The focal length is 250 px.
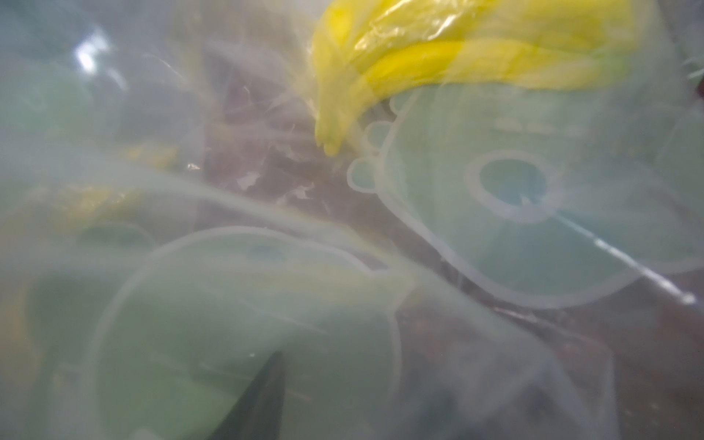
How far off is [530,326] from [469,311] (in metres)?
0.026

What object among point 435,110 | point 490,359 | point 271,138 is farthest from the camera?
point 271,138

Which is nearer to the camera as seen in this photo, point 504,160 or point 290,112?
point 504,160

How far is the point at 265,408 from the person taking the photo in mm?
72

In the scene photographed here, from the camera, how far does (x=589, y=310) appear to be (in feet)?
0.360

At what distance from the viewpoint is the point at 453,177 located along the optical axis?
0.147m

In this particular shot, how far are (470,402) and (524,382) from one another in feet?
0.082

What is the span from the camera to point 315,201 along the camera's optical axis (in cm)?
17.2

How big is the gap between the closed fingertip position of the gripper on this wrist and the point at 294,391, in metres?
0.061

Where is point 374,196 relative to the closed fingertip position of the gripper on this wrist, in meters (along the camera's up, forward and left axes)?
(0.066, 0.065, -0.019)

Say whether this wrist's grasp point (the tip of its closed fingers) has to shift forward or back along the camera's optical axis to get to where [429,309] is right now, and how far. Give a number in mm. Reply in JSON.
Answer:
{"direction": "forward", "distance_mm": 36}

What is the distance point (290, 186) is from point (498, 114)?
139mm

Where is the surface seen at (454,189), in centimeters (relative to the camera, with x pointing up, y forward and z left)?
(1.7, 14.5, -6.5)

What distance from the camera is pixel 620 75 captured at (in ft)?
0.410

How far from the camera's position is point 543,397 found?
0.106 m

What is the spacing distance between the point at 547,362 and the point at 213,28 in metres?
0.410

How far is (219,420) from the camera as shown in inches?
5.53

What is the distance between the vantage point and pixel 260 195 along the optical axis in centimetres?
18.9

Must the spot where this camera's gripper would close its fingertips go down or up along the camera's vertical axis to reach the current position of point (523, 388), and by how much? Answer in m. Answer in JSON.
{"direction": "down", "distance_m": 0.018}

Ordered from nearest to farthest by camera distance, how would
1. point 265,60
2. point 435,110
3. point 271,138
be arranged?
point 435,110 → point 271,138 → point 265,60

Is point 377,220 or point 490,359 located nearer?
point 490,359

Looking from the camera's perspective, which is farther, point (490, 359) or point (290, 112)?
point (290, 112)

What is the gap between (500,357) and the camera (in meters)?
0.115

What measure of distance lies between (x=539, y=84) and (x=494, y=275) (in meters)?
0.103

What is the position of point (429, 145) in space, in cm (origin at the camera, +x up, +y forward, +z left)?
(4.5, 15.6, -5.4)

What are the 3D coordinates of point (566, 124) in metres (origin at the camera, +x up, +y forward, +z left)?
(0.048, 0.130, -0.117)
